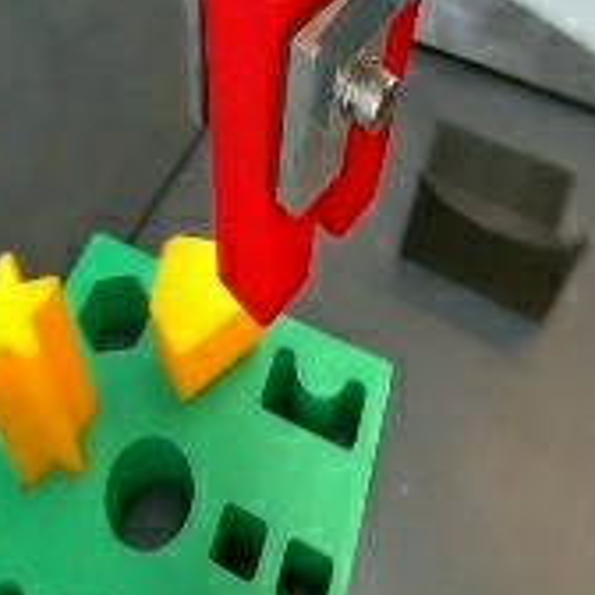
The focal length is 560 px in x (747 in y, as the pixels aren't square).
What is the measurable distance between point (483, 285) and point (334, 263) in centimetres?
12.0

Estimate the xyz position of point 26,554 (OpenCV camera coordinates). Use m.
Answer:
(-0.152, 0.109, 0.301)

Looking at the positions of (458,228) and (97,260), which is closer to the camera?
(97,260)

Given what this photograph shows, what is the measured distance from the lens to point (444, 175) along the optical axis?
52.4cm

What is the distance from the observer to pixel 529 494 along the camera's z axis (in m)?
0.403

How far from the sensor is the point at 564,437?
0.426 meters

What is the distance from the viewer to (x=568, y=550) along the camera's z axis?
1.274 feet

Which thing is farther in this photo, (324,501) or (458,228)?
(458,228)

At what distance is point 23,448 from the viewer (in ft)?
0.970

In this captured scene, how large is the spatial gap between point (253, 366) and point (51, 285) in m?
0.146

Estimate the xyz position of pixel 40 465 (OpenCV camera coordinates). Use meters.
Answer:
(-0.151, 0.075, 0.314)

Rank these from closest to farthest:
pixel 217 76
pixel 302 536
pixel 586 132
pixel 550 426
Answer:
pixel 217 76 → pixel 302 536 → pixel 550 426 → pixel 586 132

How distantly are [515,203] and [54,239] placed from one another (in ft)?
1.292

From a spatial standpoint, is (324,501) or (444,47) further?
(444,47)

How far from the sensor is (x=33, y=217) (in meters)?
0.401

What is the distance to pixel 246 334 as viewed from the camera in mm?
347

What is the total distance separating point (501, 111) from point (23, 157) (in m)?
0.462

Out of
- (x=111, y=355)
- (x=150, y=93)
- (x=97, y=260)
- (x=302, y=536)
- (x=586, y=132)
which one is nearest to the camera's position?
(x=302, y=536)

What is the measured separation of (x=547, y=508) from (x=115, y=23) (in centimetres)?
43.9

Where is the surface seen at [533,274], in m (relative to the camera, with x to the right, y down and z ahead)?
(0.177, -0.014, 0.445)

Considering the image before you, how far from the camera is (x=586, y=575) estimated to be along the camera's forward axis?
383 millimetres

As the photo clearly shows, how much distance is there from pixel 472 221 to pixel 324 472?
0.193 metres

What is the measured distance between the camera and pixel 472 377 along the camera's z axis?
1.447 feet
